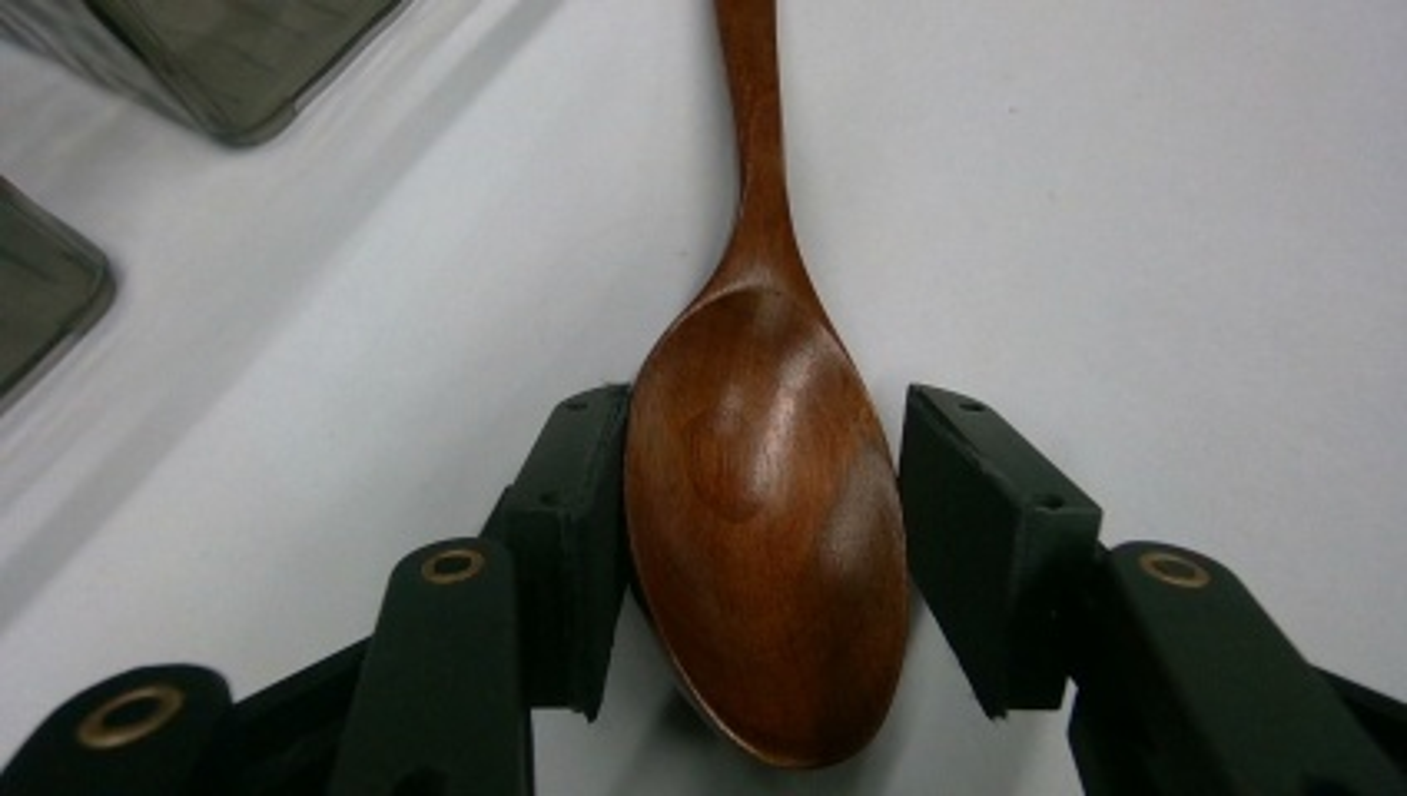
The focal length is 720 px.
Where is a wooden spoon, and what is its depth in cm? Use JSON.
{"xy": [764, 522], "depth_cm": 8.5}
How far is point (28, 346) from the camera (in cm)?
12.3
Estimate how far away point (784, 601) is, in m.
0.082
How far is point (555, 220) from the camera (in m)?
0.136
